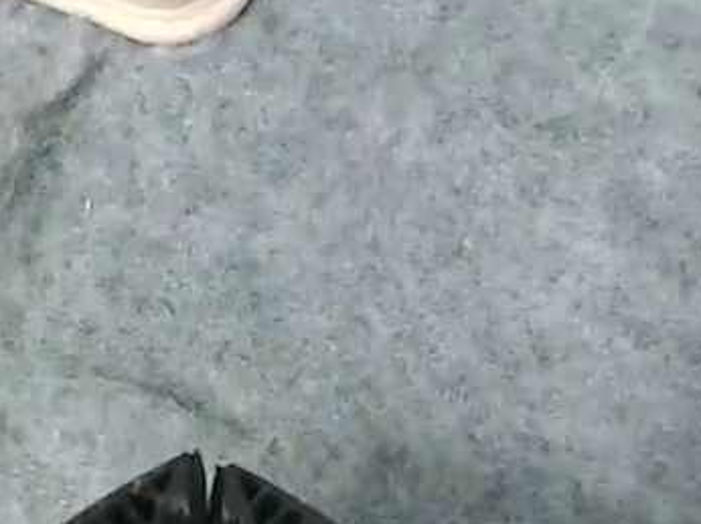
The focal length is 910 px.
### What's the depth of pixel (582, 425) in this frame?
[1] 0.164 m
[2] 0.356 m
1

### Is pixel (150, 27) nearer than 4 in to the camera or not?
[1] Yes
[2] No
2

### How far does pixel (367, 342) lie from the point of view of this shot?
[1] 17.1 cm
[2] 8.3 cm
1

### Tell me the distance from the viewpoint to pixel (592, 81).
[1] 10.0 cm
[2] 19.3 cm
2

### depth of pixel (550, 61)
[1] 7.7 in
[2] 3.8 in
1

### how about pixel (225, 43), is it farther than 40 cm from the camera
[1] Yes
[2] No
2

